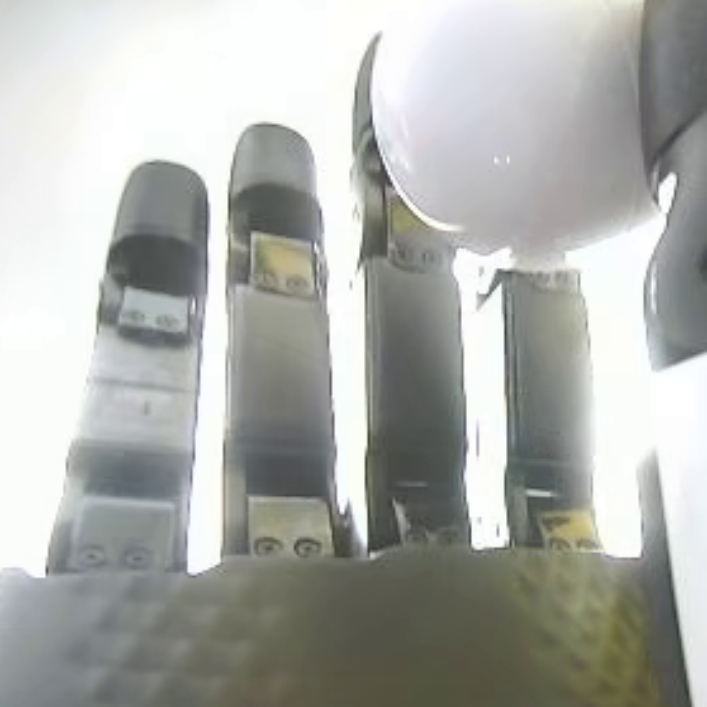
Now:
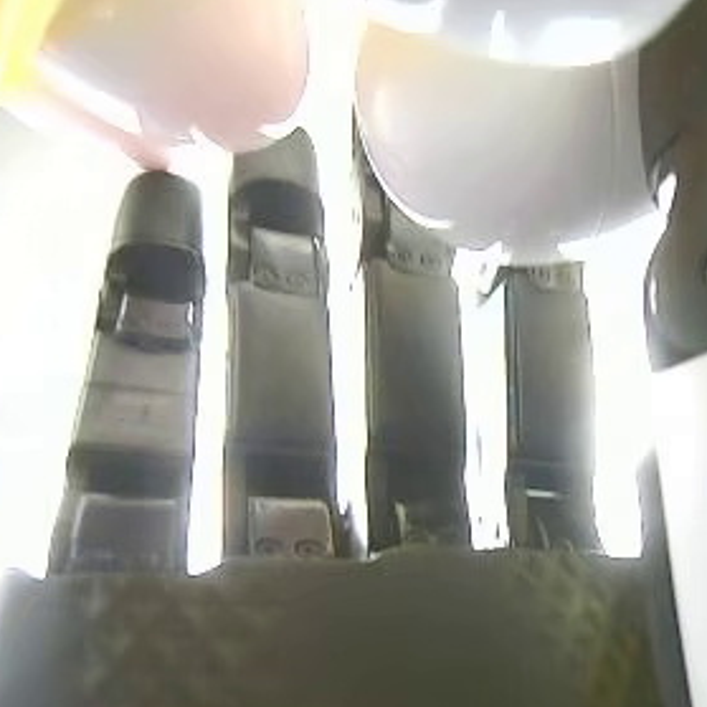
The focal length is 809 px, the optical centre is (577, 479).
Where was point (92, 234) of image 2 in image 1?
[237, 100]
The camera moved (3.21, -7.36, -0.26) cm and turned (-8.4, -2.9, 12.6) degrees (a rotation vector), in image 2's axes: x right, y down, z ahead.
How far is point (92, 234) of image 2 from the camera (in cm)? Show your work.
Same point in image 1: (237, 100)
Lens distortion: too large to triangulate
Estimated depth ≈ 31.4 cm
